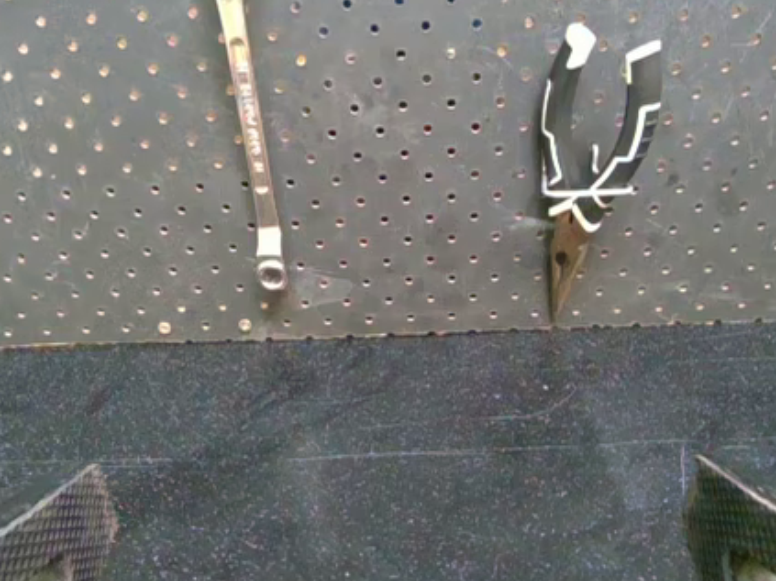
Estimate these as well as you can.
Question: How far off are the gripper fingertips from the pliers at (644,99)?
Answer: About 24.4 centimeters.

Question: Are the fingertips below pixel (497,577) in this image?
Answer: No.

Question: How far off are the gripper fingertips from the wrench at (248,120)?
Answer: About 25.1 centimeters.

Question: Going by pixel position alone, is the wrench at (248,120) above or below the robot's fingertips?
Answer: Above.

